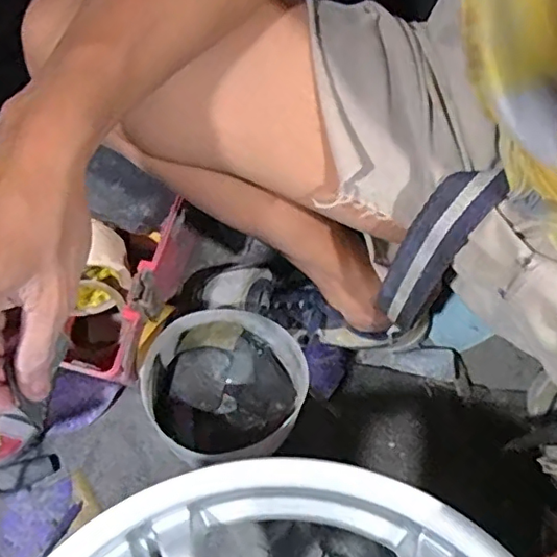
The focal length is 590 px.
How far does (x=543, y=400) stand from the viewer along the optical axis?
2.069 feet

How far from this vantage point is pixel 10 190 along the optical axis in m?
0.285

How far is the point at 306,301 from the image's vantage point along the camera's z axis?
2.073 feet

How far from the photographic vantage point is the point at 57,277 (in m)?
0.303

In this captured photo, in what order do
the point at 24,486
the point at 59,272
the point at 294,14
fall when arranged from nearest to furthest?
the point at 59,272
the point at 294,14
the point at 24,486

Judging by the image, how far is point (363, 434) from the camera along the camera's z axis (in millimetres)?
649

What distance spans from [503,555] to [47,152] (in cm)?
39.4

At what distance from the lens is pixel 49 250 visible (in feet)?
0.963

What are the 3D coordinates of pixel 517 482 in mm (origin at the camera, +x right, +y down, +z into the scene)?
(257, 219, 637)

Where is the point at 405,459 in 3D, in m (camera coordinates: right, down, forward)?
(0.138, 0.197, 0.644)

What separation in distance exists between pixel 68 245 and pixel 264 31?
0.200m

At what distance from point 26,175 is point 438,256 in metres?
0.282

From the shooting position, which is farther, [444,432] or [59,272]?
[444,432]

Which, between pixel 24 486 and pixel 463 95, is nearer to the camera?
pixel 463 95

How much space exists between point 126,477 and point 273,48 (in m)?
0.465

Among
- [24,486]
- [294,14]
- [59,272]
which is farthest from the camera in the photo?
[24,486]

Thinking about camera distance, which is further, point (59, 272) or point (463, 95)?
point (463, 95)

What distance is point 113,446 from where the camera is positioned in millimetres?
643

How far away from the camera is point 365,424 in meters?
0.654

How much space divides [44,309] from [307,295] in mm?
363

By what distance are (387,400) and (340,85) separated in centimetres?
38.2

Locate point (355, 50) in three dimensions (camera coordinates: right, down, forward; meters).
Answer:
(0.053, -0.158, 0.412)

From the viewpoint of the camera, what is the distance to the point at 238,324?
25.54 inches
